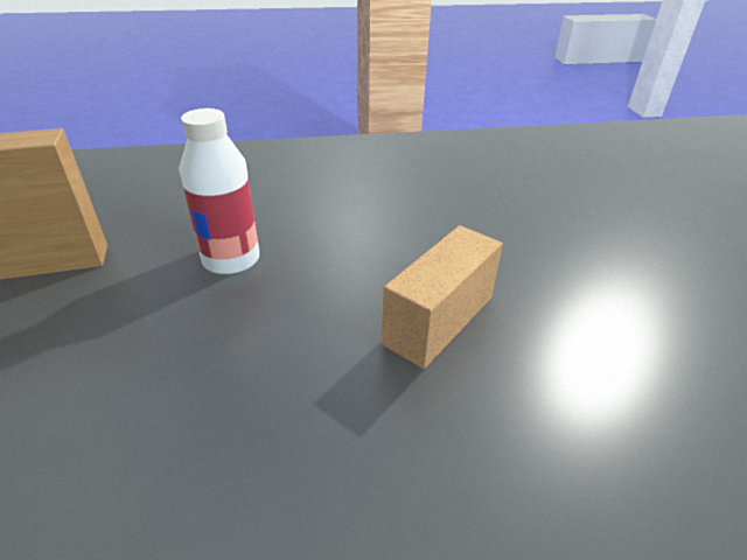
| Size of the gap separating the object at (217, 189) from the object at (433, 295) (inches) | 5.7 |
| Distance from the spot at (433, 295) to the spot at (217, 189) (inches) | 7.2 |
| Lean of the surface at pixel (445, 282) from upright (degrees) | 90 |
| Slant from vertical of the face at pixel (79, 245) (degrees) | 0 |
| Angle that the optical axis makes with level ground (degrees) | 39 |
